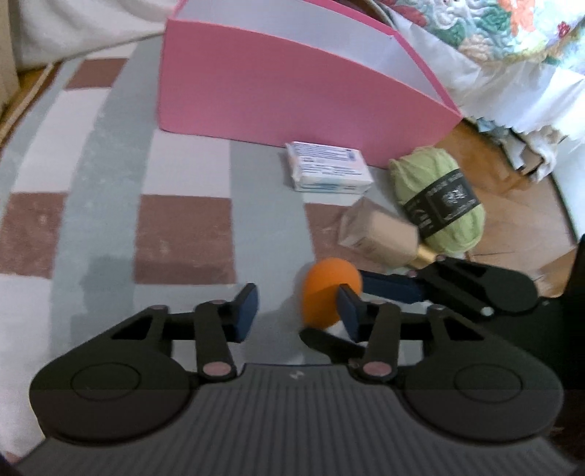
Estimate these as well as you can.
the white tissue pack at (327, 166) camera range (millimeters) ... 235
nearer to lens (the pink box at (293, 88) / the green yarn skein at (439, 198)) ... pink box
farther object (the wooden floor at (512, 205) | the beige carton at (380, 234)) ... wooden floor
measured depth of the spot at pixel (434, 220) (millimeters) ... 239
